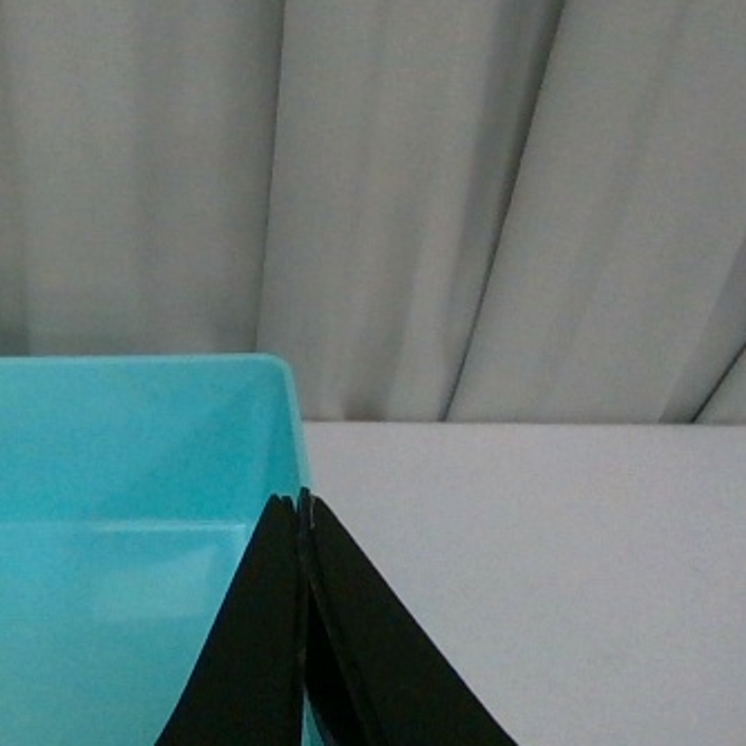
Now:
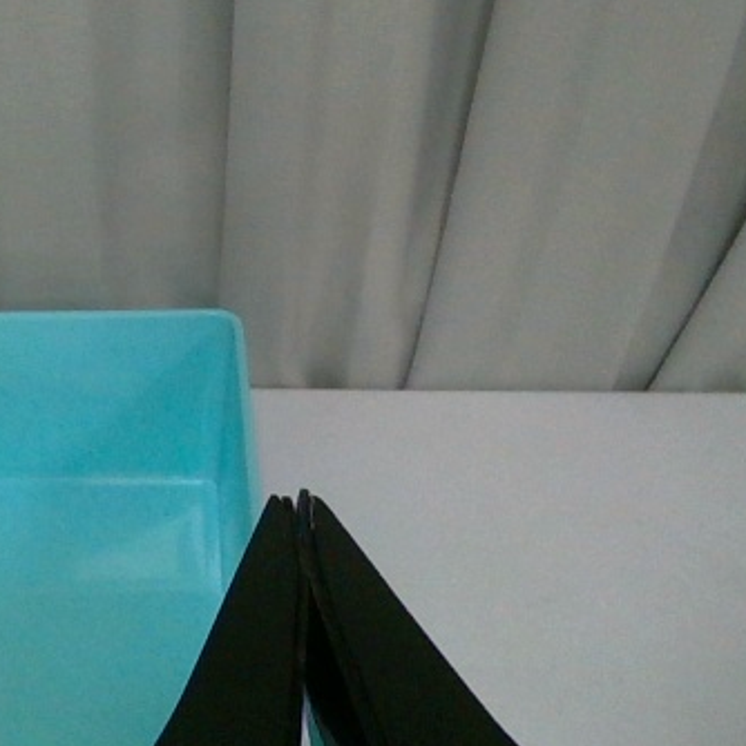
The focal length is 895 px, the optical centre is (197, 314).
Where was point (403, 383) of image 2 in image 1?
[444, 414]
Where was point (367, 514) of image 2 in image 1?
[416, 559]
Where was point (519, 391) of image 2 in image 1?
[564, 423]
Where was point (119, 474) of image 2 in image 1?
[159, 517]
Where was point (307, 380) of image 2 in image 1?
[345, 413]
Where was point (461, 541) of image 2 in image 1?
[514, 588]
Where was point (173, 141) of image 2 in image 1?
[215, 173]
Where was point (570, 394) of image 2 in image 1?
[617, 425]
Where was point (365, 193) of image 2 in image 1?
[414, 225]
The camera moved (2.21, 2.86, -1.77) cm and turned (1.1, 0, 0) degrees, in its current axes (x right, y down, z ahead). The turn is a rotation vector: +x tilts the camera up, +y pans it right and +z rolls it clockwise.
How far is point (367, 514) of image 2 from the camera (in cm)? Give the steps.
Match in image 1: (416, 559)
Lens distortion: small
Corrected for the turn = (416, 559) rotated by (-1.1, 0, 0) degrees = (417, 578)
Disparity in y = 578 - 514 = 64 px
Pixels from centre = 578 - 314 = 264 px
Depth = (focal length * move down - pixels from centre * move ahead) / disparity = (895 * 2.86 - 264 * (-1.77)) / 64 = (2559.7 - (-467.28)) / 64 = 3026.98 / 64 = 47.3 cm
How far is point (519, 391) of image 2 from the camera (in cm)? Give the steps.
Match in image 1: (564, 423)
Lens distortion: small
Corrected for the turn = (564, 423) rotated by (-1.1, 0, 0) degrees = (565, 440)
Disparity in y = 440 - 391 = 49 px
Pixels from centre = 440 - 314 = 126 px
Depth = (focal length * move down - pixels from centre * move ahead) / disparity = (895 * 2.86 - 126 * (-1.77)) / 49 = (2559.7 - (-223.02)) / 49 = 2782.72 / 49 = 56.8 cm
